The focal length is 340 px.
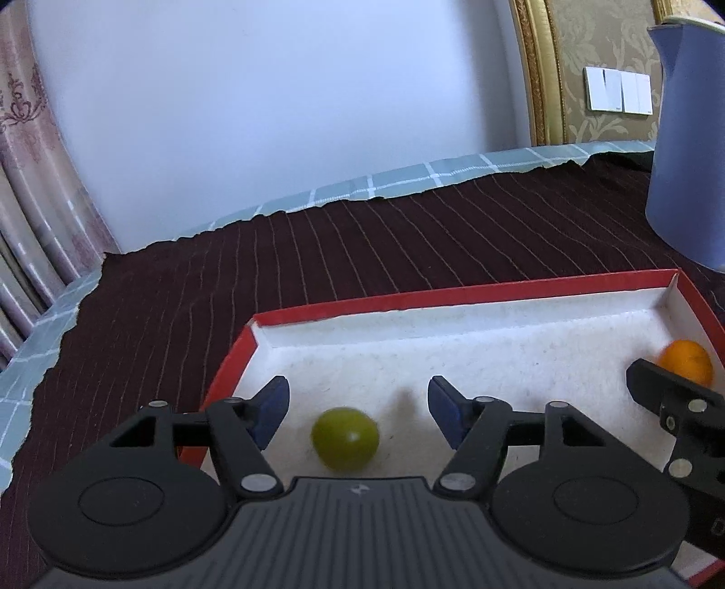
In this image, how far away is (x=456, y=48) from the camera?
1.718 ft

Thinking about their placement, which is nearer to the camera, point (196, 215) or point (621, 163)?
point (621, 163)

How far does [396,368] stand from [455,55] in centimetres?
65.3

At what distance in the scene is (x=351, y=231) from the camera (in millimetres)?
364

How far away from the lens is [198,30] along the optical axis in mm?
508

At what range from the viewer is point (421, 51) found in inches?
21.23

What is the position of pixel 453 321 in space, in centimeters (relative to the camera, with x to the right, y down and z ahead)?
(6.0, 1.2, 21.2)

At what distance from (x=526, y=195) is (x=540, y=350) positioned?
230 mm

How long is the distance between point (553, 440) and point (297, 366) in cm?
18.5

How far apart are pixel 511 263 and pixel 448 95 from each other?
1.716 feet

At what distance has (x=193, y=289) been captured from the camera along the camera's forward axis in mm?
362

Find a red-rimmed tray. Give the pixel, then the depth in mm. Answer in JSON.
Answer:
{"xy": [458, 297], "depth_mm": 204}

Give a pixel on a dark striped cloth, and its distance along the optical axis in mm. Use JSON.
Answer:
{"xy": [317, 254], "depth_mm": 347}

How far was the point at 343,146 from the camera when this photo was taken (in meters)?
0.697

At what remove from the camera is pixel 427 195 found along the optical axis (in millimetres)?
388

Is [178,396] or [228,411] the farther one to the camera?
[178,396]

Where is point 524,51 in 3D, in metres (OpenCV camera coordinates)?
(0.289, -0.439, 0.420)

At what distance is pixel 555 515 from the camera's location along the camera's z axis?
4.5 centimetres

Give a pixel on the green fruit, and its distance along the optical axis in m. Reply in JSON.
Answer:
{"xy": [345, 438], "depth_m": 0.152}

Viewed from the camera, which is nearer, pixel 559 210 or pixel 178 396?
pixel 178 396
